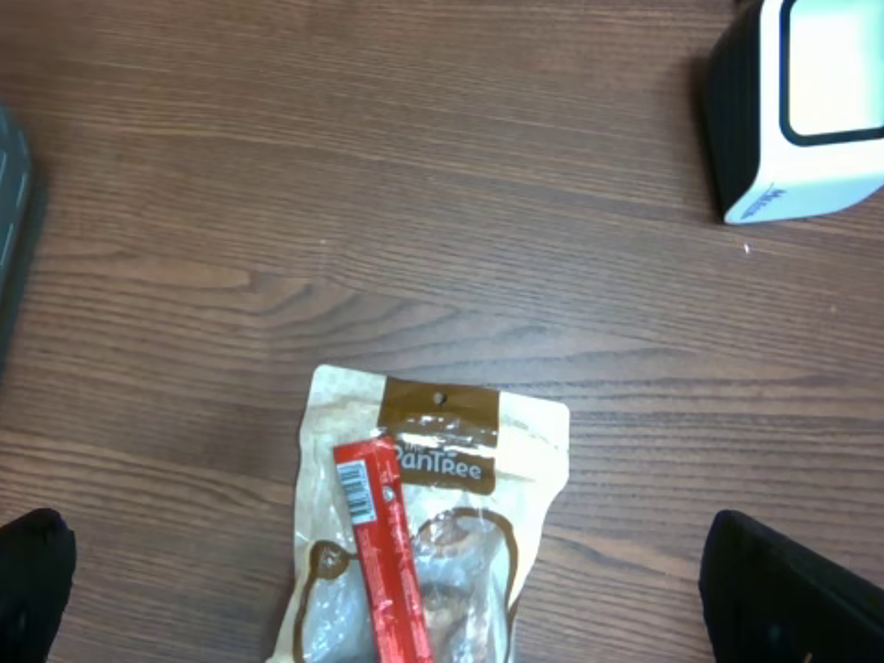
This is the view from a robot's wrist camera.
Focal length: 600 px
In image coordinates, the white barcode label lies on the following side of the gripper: left.
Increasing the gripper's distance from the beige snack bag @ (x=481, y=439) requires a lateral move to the left.
